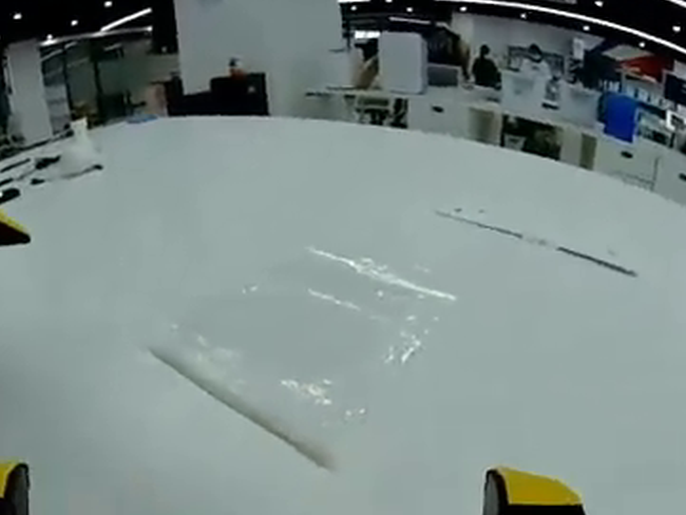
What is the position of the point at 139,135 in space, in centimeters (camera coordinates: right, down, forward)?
(-65.3, -41.6, 115.9)

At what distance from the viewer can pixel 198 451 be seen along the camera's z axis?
202mm

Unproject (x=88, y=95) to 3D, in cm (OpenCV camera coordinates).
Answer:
(-365.2, -252.2, 475.6)

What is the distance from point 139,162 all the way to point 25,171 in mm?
420

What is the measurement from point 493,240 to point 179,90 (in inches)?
125.59

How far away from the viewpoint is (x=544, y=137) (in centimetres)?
419.8

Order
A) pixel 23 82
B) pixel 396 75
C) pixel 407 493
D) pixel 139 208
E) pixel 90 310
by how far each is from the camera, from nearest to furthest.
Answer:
1. pixel 407 493
2. pixel 90 310
3. pixel 139 208
4. pixel 396 75
5. pixel 23 82

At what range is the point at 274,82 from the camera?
2.566m

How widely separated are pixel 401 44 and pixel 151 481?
8.349ft

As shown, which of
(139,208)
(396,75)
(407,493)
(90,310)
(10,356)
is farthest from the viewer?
(396,75)

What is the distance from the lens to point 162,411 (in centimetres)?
22.5

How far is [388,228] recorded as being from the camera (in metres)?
0.494

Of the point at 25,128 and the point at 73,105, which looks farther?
the point at 73,105

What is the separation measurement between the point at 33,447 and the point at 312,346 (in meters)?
0.213

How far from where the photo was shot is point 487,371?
0.910 feet

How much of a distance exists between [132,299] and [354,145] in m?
0.696

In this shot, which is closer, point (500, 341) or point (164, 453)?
point (164, 453)

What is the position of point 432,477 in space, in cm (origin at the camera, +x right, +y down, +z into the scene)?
(5.6, 12.1, 19.8)

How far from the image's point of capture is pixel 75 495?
0.515 feet

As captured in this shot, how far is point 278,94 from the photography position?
262.2cm

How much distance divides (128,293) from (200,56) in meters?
2.995

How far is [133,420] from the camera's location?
214 mm

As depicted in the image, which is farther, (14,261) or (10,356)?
(14,261)
